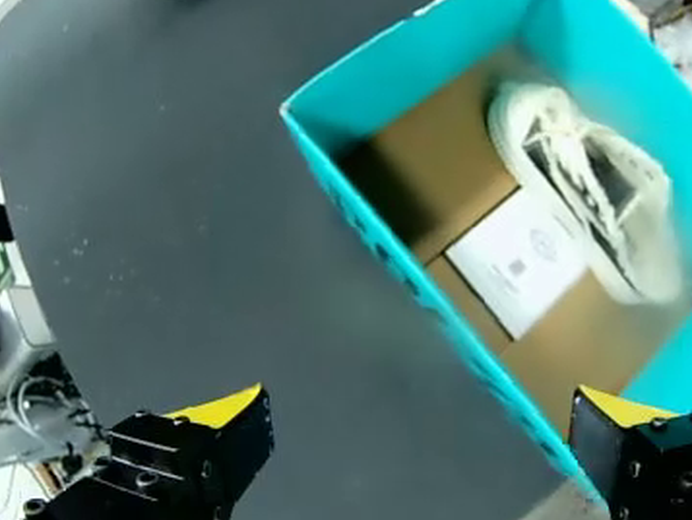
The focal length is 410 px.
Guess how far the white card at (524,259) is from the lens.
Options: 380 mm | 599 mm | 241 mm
380 mm
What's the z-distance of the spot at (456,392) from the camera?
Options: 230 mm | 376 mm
376 mm
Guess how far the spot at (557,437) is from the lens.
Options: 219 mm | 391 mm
219 mm
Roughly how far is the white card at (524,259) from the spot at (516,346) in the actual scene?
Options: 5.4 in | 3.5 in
3.5 in
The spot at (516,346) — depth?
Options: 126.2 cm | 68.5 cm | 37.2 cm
37.2 cm
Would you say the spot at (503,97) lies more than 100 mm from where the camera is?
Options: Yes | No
Yes
